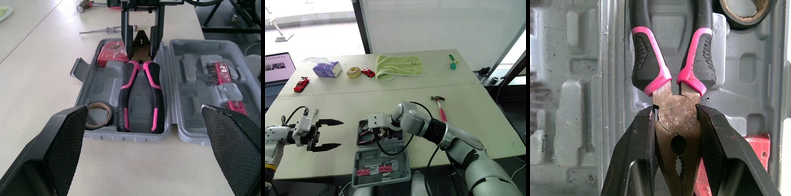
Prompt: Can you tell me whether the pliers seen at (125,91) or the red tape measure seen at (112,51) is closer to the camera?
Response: Of the pliers seen at (125,91) and the red tape measure seen at (112,51), the one in front from the camera's view is the pliers.

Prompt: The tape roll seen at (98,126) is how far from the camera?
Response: Judging by eye, the tape roll seen at (98,126) is 19 centimeters from the camera.

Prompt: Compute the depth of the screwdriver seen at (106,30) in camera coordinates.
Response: The estimated depth of the screwdriver seen at (106,30) from the camera is 36 centimeters.

